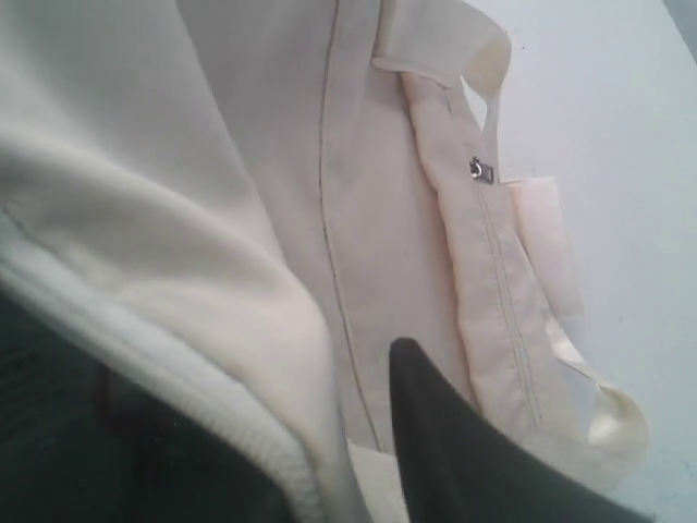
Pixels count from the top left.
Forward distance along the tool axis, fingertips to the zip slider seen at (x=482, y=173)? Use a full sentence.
Projected onto the approach axis, the distance from the fingertips to the zip slider seen at (x=482, y=173) comes to 16.6 cm.
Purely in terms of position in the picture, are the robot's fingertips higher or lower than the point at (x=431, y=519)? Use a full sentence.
The robot's fingertips are higher in the picture.
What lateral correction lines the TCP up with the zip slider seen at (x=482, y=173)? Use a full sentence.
Seen from the wrist camera, the zip slider seen at (x=482, y=173) is offset from the fingertips by 6.9 cm to the right.
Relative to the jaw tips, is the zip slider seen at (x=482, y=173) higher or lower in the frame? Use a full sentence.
The zip slider seen at (x=482, y=173) is higher in the frame.
